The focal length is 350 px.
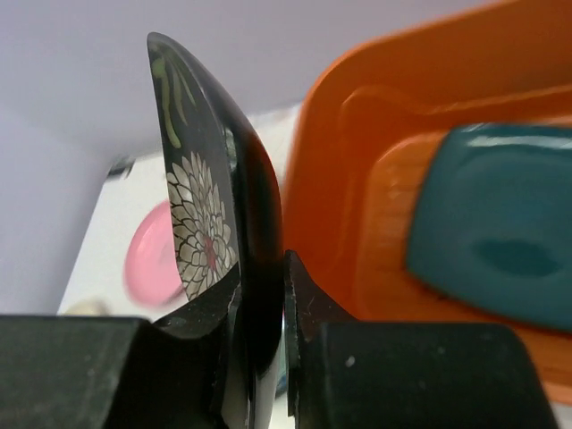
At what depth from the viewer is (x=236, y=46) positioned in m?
0.507

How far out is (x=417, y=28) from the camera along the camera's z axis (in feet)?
0.973

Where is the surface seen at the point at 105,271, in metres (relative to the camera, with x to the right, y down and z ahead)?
(-0.383, 0.109, 0.739)

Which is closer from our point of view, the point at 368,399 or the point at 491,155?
the point at 368,399

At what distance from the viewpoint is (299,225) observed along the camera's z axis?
1.053ft

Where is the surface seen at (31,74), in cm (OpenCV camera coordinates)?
(-47.4, -27.0, 64.4)

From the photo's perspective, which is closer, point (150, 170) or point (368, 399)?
point (368, 399)

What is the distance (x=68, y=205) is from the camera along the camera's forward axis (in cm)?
85.7

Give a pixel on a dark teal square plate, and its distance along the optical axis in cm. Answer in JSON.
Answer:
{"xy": [500, 241], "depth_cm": 29.5}

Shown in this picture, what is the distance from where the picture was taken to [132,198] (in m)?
0.789

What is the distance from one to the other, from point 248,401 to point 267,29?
1.573 ft

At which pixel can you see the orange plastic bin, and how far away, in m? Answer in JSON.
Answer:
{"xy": [357, 179], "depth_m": 0.404}

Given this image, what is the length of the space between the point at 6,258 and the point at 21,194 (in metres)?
0.145

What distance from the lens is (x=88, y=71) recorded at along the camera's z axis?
2.005ft

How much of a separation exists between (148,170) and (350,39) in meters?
0.535

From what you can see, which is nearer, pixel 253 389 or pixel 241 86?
pixel 253 389

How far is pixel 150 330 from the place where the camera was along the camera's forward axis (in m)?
0.038

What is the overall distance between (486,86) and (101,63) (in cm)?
58.3

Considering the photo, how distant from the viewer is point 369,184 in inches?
16.48
